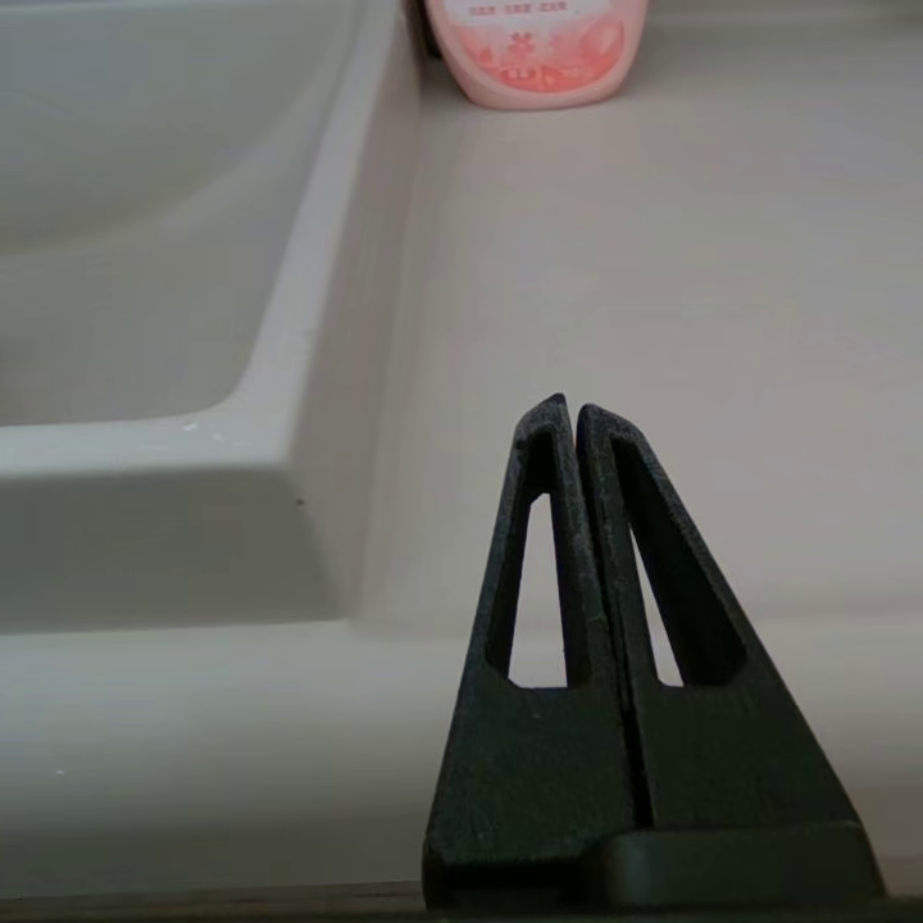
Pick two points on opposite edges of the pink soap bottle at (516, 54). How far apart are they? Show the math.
Actual size ≈ 9.2 cm
Opposite edges: (444, 54), (635, 54)
Size in pixels = 635 - 444 = 191 px
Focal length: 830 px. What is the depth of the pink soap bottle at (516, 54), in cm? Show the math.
Distance from the camera = focal length * actual size / size in pixels = 830 * 9.2 / 191 = 40.0 cm
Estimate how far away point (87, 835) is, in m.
0.190
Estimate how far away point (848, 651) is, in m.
0.191
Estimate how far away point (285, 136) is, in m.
0.408
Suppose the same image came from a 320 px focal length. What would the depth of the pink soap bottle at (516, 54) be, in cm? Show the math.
Distance from the camera = focal length * actual size / size in pixels = 320 * 9.2 / 191 = 15.4 cm
